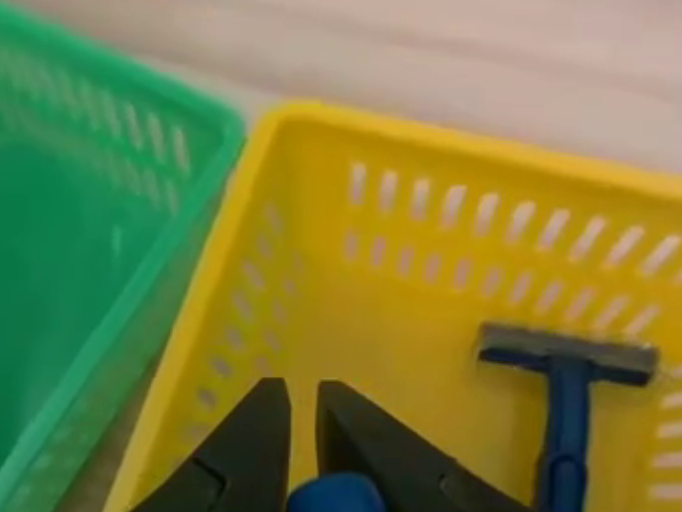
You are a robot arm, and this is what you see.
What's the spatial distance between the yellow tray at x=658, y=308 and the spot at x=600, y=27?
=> Around 4.0 inches
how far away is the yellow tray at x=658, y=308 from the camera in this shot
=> Around 6.0 inches
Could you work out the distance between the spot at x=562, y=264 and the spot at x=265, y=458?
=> Around 3.9 inches
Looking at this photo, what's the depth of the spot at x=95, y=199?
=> Around 7.5 inches
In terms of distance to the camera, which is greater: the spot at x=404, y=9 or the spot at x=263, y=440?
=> The spot at x=404, y=9
